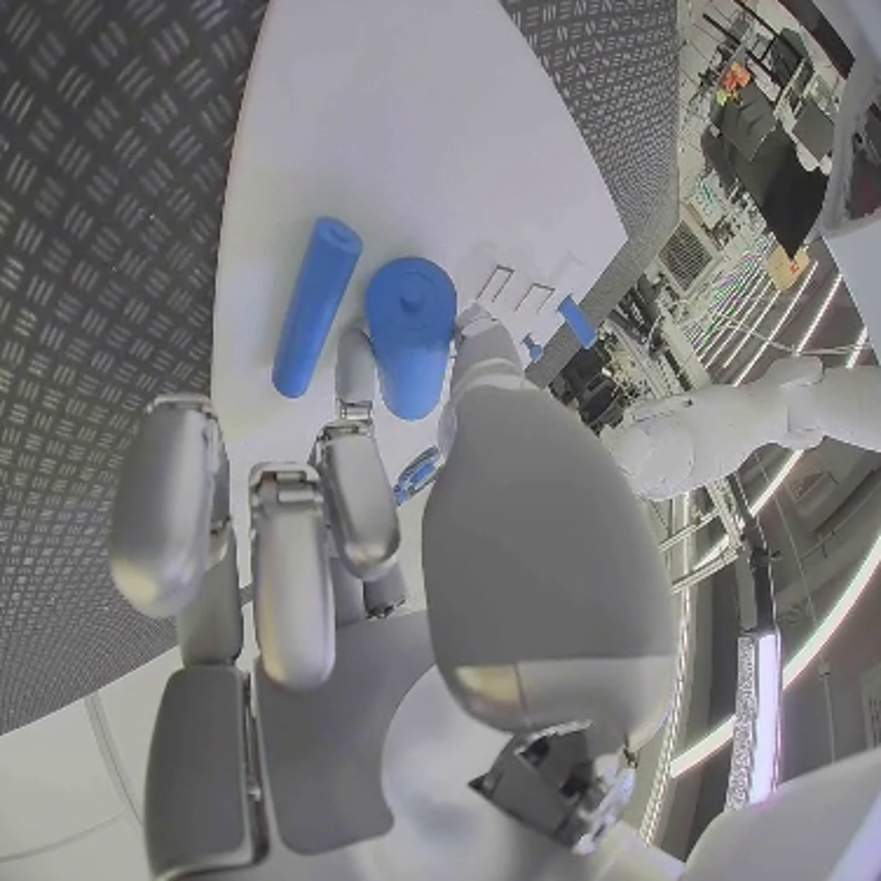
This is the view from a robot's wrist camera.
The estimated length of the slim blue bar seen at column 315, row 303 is 0.05 meters.
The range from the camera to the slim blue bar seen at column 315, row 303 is 0.08 meters.
